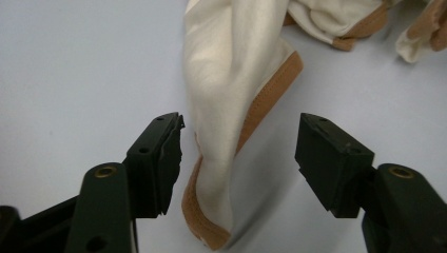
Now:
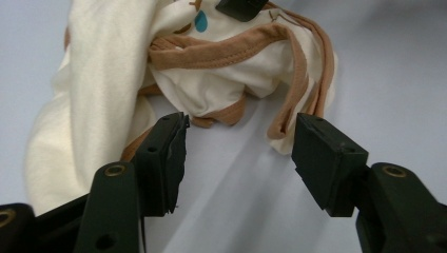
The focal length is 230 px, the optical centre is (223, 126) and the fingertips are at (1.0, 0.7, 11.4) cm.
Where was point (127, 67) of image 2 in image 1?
out of view
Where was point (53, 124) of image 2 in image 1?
[203, 44]
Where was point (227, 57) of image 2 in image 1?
out of view
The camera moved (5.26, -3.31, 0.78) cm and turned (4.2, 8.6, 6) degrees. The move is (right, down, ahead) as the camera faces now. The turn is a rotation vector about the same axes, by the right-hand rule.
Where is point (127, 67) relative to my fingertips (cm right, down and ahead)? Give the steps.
Same point in image 1: out of view, so can't triangulate
Depth by eye ≈ 11.3 cm
Right of the camera = (x - centre x) * depth / focal length = (127 - 223) * 11.3 / 230 = -4.7 cm
Down from the camera = (y - centre y) * depth / focal length = (67 - 126) * 11.3 / 230 = -2.9 cm
From the fingertips = (right, down, depth) - fingertips = (-4.7, -2.9, 11.3) - (1.0, 0.7, 11.4) = (-5.7, -3.6, -0.1) cm
Between the fingers? no
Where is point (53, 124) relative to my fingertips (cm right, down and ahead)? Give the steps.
Same point in image 1: (203, 44)
Lens distortion: small
Without the rotation = (203, 44) rotated by (-4.2, -8.6, -6) degrees = (161, 65)
Disparity in x = 161 - 53 = 108 px
Pixels from centre = 161 - 223 = -62 px
Depth = (focal length * move right - pixels from centre * move ahead) / disparity = (230 * 5.26 - (-62) * 0.78) / 108 = (1209.8 - (-48.36)) / 108 = 1258.16 / 108 = 11.6 cm
Right of the camera ≈ -8.7 cm
Down from the camera ≈ -0.1 cm
From the fingertips = (right, down, depth) - fingertips = (-8.7, -0.1, 11.6) - (1.0, 0.7, 11.4) = (-9.7, -0.8, 0.2) cm
Between the fingers? no
